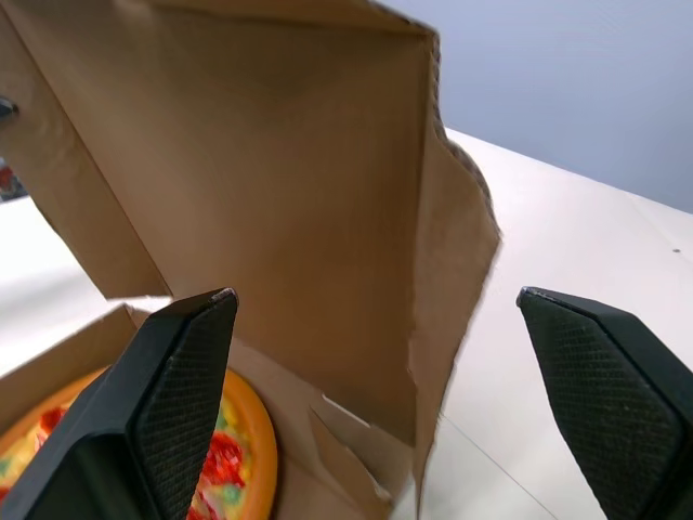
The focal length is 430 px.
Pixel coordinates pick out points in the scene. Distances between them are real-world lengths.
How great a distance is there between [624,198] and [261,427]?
470mm

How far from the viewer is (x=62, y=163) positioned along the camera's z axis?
0.800 feet

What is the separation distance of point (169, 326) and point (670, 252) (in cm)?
47.3

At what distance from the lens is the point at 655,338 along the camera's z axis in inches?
2.77

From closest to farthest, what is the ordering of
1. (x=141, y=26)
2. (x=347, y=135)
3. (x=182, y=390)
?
(x=182, y=390)
(x=347, y=135)
(x=141, y=26)

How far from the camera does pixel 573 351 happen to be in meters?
0.081

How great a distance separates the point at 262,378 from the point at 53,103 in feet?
0.662

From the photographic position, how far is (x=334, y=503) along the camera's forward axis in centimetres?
22.6

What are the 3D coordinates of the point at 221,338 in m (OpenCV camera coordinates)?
(-0.027, 0.017, 0.091)

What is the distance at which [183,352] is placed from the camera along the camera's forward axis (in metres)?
0.070

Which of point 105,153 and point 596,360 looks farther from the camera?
point 105,153

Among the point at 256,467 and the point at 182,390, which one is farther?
the point at 256,467

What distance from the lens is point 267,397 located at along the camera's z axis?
0.272 metres

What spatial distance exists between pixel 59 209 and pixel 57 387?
11.5cm

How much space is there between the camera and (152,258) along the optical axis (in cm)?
29.0

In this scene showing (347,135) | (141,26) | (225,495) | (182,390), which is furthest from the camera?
(225,495)

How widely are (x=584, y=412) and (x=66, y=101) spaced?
263 mm

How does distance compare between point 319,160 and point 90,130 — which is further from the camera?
point 90,130

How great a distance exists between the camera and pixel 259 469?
0.223 metres

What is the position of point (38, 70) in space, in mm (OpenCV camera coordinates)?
(-165, -102, 224)

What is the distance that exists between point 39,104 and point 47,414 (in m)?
0.180

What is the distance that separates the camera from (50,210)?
0.260m

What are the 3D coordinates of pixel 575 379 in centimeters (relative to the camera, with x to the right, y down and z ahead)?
(4.4, 2.3, 8.1)
